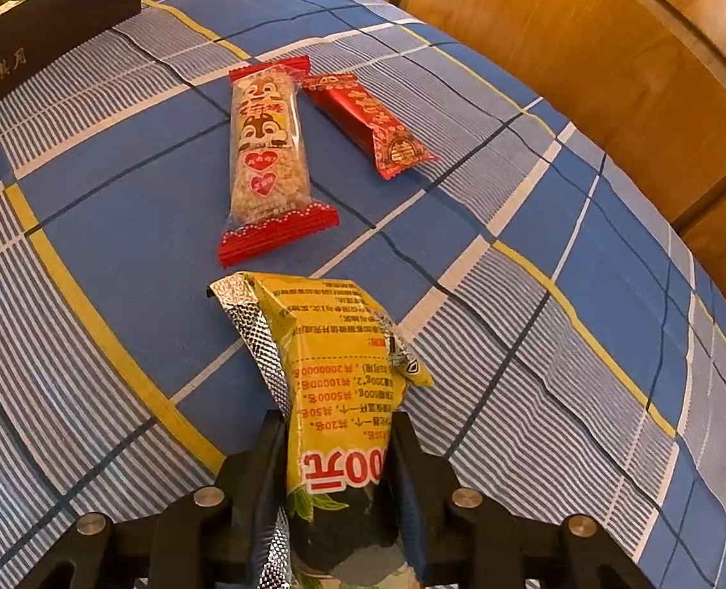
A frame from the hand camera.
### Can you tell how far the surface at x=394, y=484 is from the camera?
3.6 inches.

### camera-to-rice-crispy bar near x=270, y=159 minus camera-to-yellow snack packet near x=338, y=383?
1.6 inches.

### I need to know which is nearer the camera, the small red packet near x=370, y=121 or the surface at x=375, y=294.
The surface at x=375, y=294.

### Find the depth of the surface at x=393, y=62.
10.0 inches.

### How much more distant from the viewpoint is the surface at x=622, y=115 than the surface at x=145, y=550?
9.4 inches.

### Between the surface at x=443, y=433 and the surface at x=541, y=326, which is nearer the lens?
The surface at x=443, y=433.

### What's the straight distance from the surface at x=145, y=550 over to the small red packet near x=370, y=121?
7.6 inches.

